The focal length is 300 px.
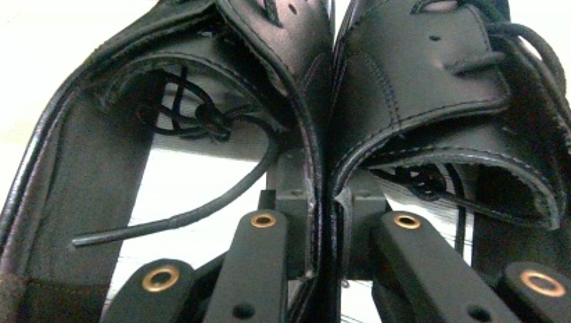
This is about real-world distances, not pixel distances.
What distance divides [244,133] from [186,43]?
145 mm

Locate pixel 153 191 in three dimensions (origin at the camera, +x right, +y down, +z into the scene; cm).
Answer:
(-8.7, 2.0, 19.8)

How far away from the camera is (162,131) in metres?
0.214

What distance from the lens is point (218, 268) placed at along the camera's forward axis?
0.214 feet

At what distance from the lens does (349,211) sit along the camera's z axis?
0.262ft

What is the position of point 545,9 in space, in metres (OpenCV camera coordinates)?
(0.291, -0.171, 0.333)

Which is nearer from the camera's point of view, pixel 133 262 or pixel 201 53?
pixel 201 53

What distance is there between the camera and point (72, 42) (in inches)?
11.46

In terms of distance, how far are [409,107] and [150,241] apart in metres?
0.164

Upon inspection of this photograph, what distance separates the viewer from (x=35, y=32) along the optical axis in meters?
0.300

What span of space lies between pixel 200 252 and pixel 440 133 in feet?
0.481

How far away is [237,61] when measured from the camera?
0.083 metres

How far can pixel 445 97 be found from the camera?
75 millimetres

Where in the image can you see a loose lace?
(175, 216)

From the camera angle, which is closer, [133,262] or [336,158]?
[336,158]

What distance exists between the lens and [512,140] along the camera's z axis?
0.245 feet

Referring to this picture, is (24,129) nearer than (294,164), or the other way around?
(294,164)
